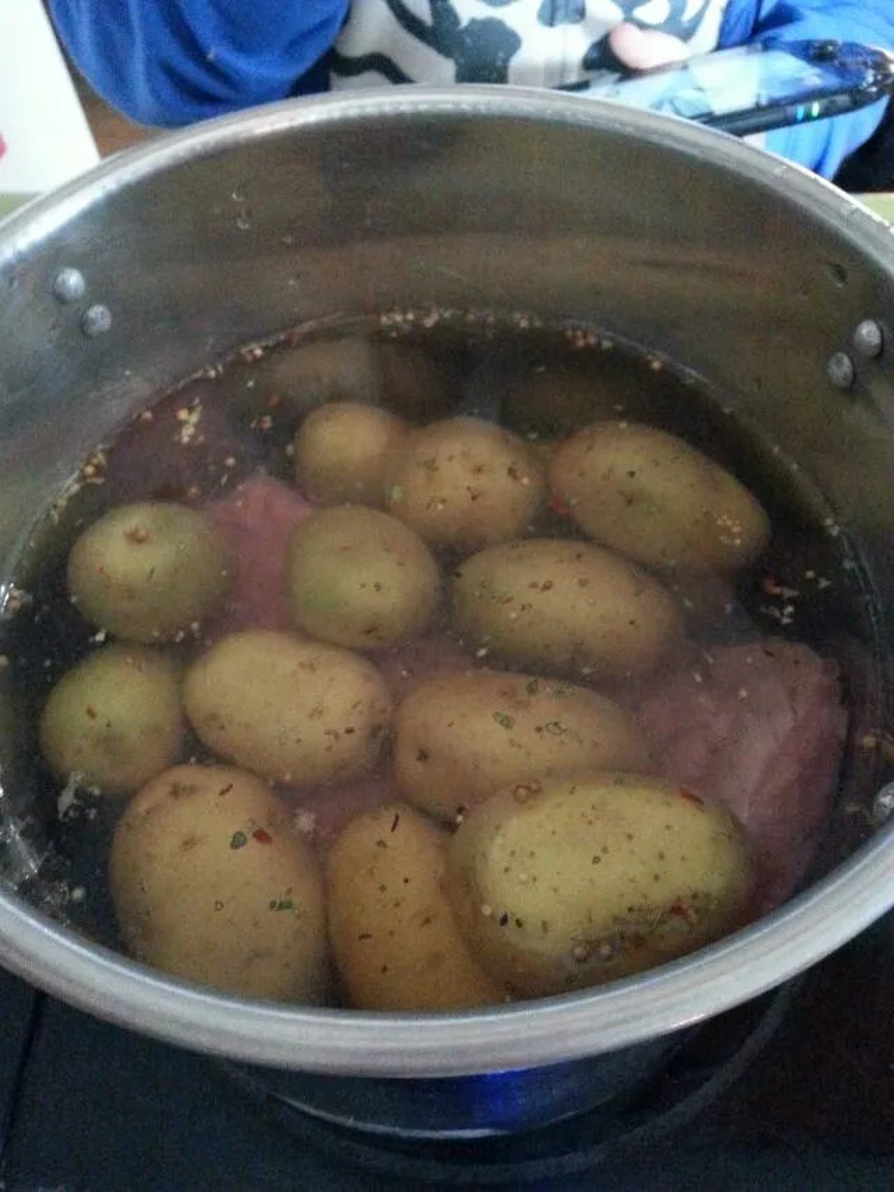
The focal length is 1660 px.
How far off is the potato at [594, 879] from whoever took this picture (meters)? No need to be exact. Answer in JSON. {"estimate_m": 0.46}
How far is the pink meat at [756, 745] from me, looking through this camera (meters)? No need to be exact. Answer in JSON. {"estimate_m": 0.54}
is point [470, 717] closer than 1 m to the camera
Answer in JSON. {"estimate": true}
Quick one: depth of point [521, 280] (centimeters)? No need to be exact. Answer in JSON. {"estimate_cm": 65}
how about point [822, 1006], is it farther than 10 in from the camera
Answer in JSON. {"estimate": true}
